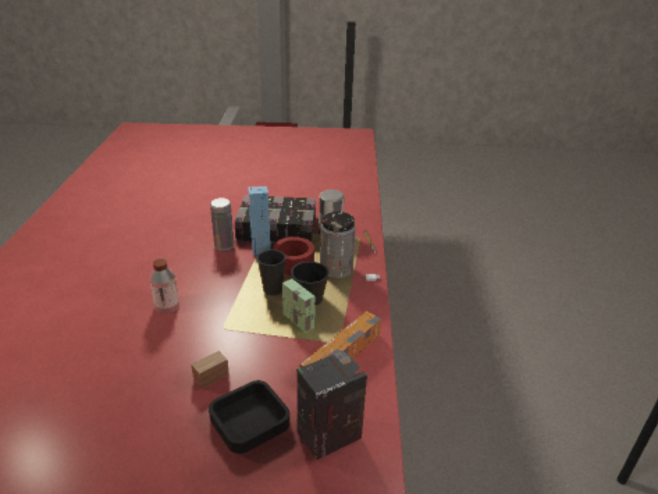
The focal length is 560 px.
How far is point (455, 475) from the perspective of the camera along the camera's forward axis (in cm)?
180.1

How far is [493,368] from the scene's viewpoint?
2222 mm

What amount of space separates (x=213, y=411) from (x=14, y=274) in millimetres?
722

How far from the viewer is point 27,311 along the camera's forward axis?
4.048 feet

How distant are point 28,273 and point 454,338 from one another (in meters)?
1.654

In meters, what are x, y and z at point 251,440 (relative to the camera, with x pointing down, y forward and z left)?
(0.326, 0.928, 0.132)

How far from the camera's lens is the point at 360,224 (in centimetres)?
159.8

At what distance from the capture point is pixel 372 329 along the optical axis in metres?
1.154

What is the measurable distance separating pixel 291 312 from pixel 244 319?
0.357 feet

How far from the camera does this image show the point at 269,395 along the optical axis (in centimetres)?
102.7

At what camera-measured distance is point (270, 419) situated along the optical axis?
0.993 m

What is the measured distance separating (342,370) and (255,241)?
61.4cm

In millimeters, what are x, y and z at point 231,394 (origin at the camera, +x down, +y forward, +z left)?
(270, 1009, 179)

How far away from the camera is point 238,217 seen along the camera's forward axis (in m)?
1.491

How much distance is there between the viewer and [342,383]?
0.866m

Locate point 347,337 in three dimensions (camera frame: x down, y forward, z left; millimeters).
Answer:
(182, 1118, -36)

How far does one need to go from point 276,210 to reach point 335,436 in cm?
75.1
